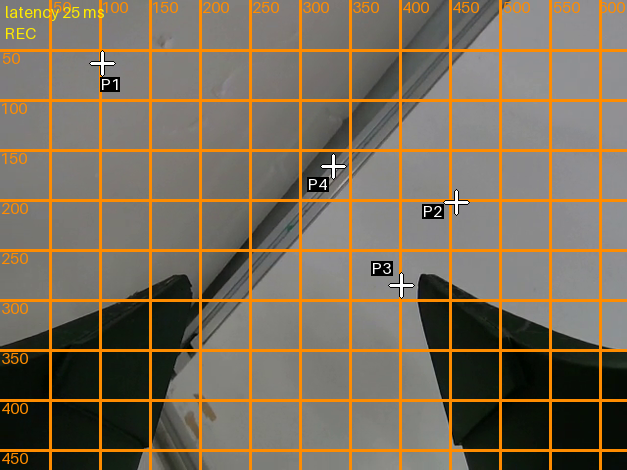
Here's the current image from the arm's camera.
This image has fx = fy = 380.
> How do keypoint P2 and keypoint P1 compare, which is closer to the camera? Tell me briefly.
Of keypoint P2 and keypoint P1, the shallower in depth is keypoint P1.
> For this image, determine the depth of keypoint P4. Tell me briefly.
In this image, the depth of keypoint P4 is roughly 38.1 cm.
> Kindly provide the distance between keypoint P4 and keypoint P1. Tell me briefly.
Taking depth into account, keypoint P4 and keypoint P1 are 21.0 cm apart.
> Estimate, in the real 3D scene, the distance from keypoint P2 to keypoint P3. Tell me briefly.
From keypoint P2 to keypoint P3 it is 8.2 cm.
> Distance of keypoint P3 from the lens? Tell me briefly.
Keypoint P3 lies at roughly 30.5 cm from the camera.
